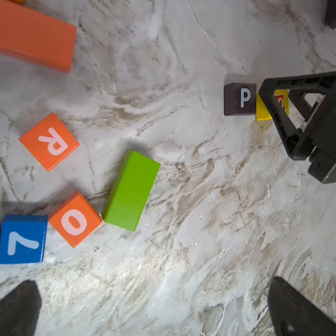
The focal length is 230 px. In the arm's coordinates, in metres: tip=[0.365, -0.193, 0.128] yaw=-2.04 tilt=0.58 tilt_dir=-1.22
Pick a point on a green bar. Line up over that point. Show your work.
Green bar: at (131, 190)
Where the gripper would land: (104, 218)
Offset right in the picture ~ 0.024 m
Offset up in the picture ~ 0.019 m
Picture right, in the arm's axes = (cos(yaw), sin(yaw)) = (cos(-2.04), sin(-2.04)) = (-0.452, -0.892)
Picture up, in the arm's axes = (-sin(yaw), cos(yaw)) = (0.892, -0.452)
Move = offset right * picture right + offset up * picture up = 0.024 * (-0.452, -0.892) + 0.019 * (0.892, -0.452) = (0.006, -0.030) m
New position = tip + move = (0.365, -0.193) + (0.006, -0.030) = (0.371, -0.223) m
Length of the move = sqrt(0.006**2 + (-0.030)**2) = 0.031 m
Lined up already (within 0.02 m)? 0.031 >= 0.02, so no
